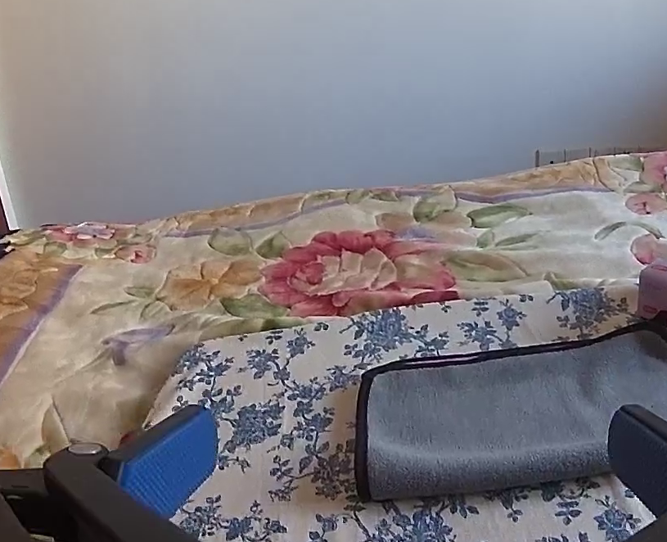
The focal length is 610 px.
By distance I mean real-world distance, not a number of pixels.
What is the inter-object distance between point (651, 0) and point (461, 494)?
172.9 cm

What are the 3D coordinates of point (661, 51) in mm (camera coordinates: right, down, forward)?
(996, -687, 1599)

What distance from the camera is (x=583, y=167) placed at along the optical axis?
1.028 m

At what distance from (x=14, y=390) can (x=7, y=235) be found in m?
0.487

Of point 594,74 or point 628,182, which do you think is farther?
point 594,74

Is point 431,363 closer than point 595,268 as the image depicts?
Yes

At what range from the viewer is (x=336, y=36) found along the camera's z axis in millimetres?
1658

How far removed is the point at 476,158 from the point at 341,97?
445mm

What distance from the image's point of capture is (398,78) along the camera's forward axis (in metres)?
1.700

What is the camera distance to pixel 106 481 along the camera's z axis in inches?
3.49

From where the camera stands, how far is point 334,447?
480 millimetres

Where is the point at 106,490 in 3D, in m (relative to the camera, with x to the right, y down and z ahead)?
(-0.036, 0.033, 0.086)

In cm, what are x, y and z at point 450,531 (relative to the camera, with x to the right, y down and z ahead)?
(7.4, 17.5, 37.6)

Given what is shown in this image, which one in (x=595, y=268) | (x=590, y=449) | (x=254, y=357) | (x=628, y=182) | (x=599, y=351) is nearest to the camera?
(x=590, y=449)

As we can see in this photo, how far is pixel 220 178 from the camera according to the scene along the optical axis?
6.054 feet

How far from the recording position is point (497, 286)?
2.464ft

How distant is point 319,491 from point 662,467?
363mm

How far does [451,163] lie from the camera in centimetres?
179.5

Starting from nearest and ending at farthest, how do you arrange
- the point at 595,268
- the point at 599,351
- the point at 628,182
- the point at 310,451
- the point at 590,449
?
the point at 590,449, the point at 310,451, the point at 599,351, the point at 595,268, the point at 628,182

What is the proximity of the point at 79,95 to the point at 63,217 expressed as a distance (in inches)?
16.46

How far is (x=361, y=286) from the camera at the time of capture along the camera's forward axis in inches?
31.21

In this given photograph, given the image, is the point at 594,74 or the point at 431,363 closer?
the point at 431,363

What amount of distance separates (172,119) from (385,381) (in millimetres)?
1457
